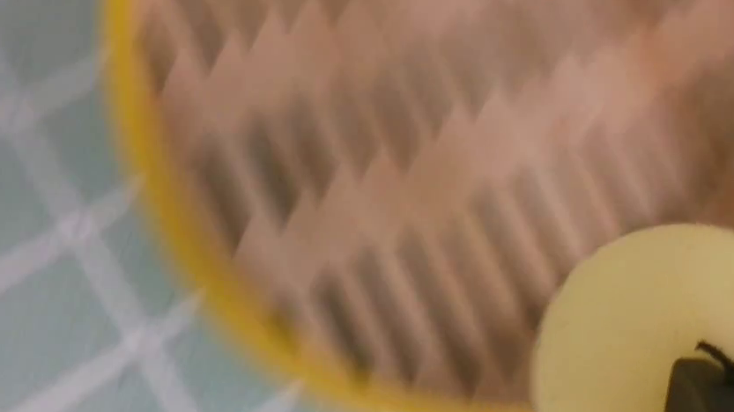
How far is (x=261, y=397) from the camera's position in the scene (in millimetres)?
258

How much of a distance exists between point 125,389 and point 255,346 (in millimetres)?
73

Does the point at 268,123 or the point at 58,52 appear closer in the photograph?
the point at 268,123

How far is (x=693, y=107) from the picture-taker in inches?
10.64

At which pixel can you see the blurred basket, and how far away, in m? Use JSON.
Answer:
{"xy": [142, 157], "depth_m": 0.203}

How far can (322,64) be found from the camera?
0.253 meters

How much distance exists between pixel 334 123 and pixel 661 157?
0.366 feet

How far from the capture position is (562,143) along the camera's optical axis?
262 millimetres

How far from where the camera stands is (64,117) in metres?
0.265

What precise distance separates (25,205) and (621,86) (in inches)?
7.81

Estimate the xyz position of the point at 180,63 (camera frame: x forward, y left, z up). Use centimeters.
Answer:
(24.4, 5.6, 4.3)

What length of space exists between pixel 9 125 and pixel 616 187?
7.77 inches

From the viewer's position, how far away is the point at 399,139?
0.831 feet

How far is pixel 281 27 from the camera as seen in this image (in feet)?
0.827

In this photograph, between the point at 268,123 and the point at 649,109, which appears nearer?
the point at 268,123

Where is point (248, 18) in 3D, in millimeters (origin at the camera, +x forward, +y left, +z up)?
(250, 37, 58)

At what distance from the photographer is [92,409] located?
0.251m
